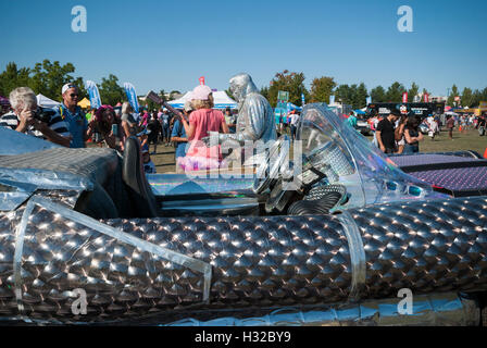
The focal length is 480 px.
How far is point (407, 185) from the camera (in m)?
2.482
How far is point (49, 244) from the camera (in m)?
2.013
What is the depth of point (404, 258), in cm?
209.1
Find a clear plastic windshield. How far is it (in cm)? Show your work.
Pixel: (354, 161)
Endpoints: (300, 120), (444, 197)
Span in pixels = sqrt((444 - 300)^2 + (197 - 120)^2) = 163 px
Physical span ≈ 88.7 cm
Depth = focal length * physical span / span in pixels = 480 * 88.7 / 163 = 261.2 cm
